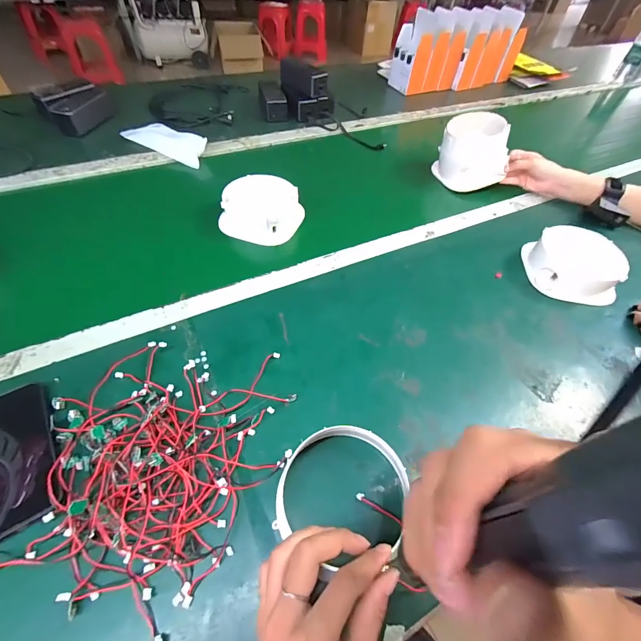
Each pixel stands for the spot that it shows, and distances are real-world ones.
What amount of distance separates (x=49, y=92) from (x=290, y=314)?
74.4 centimetres

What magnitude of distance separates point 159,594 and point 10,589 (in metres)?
0.117

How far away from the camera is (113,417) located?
0.358 m

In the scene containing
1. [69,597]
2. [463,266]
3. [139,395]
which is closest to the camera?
[69,597]

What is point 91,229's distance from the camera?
0.679m

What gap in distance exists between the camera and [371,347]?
1.398ft

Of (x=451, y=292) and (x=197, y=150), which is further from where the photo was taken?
(x=197, y=150)

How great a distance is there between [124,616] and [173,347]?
0.826 feet

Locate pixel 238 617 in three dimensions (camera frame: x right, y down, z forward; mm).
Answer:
(-66, 241, 273)

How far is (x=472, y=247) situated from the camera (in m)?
0.566

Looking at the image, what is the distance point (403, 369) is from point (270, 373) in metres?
0.166

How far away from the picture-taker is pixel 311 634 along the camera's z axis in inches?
7.99

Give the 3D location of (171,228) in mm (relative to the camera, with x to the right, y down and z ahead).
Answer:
(-360, -224, 804)

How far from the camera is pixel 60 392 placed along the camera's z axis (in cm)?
38.1

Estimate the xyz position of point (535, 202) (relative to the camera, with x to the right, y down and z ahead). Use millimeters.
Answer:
(447, -244, 666)

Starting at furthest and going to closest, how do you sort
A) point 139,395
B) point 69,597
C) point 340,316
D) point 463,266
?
point 463,266, point 340,316, point 139,395, point 69,597

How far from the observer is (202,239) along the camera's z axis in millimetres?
855

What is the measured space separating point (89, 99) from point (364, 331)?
758 millimetres

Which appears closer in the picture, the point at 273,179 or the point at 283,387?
the point at 283,387

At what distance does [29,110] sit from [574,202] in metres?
1.132

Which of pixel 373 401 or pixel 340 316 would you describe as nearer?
pixel 373 401

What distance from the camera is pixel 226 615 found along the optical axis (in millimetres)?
273

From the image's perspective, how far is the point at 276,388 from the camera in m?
0.395
